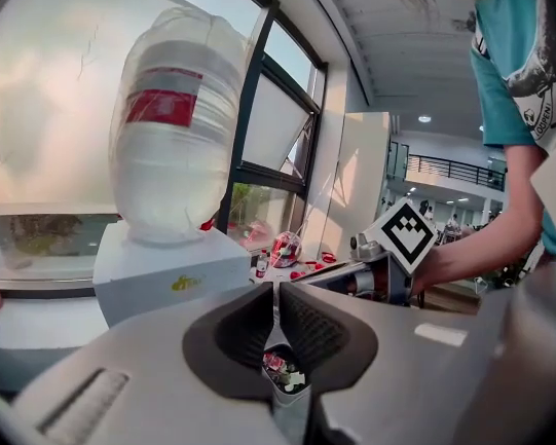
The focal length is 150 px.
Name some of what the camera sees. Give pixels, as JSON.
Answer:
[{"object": "black container", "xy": [283, 369]}]

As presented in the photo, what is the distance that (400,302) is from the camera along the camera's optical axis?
0.127m

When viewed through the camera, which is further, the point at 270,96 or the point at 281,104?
the point at 281,104

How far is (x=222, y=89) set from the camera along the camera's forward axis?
0.215 meters

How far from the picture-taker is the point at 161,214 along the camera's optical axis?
0.211m

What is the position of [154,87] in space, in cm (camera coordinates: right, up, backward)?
(-18.9, 20.2, -14.7)

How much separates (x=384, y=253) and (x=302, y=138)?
159.6 centimetres

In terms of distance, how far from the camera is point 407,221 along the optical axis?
0.145m

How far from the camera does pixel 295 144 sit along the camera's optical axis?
1446mm

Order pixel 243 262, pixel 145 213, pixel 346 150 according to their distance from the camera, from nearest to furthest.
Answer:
1. pixel 145 213
2. pixel 243 262
3. pixel 346 150

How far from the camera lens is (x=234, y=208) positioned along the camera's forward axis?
1258 millimetres

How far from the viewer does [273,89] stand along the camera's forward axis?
94.3 centimetres

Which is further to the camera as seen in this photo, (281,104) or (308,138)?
(308,138)

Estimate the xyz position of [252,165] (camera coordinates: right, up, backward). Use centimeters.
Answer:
(-16.3, 35.8, -93.3)

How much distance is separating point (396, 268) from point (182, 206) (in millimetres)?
297

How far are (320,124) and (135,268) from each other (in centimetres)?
172.6

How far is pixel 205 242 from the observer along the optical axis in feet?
1.073

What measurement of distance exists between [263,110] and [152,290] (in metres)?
1.190
